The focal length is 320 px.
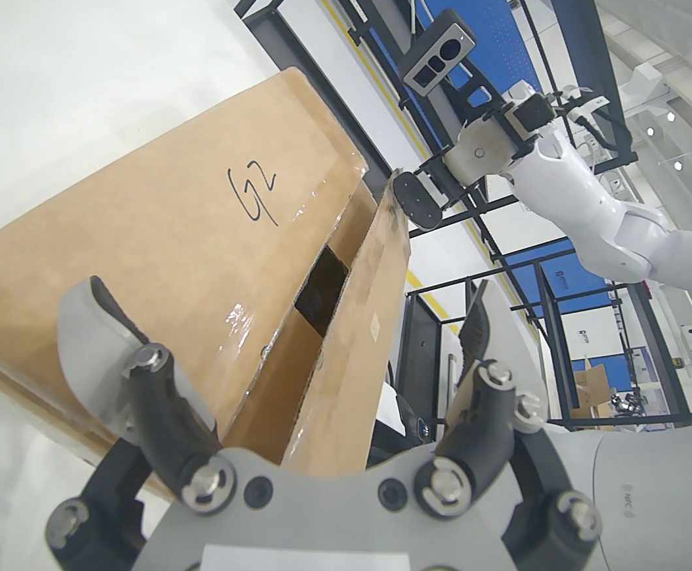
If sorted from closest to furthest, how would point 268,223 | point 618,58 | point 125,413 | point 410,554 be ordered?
1. point 410,554
2. point 125,413
3. point 268,223
4. point 618,58

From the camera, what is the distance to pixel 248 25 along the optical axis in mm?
820

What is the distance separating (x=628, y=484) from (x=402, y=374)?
1.31 metres

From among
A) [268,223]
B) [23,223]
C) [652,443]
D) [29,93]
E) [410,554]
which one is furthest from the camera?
[652,443]

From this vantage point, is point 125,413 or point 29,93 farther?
point 29,93

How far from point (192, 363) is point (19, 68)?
1.071 ft

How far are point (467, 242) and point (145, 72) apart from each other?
3176mm

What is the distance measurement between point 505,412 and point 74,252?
0.504 ft

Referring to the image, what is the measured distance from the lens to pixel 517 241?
3513 millimetres

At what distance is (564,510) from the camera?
66 mm

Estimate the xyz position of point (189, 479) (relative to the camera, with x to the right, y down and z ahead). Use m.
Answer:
(-0.031, 0.038, 0.060)

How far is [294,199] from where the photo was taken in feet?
0.74

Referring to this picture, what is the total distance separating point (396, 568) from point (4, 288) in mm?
136

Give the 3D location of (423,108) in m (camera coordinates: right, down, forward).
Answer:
(0.187, -0.424, 0.737)

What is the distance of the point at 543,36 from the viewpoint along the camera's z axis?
2272mm

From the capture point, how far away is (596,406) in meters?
1.54

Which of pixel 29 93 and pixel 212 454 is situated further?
pixel 29 93

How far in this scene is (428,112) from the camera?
29.19 inches

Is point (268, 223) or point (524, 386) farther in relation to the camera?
point (268, 223)

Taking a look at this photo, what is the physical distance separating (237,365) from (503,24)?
120.27 inches

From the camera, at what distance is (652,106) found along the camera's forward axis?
3.90 metres

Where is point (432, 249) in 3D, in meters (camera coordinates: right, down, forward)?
(0.689, -0.287, 2.528)

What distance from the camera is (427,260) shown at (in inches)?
93.98
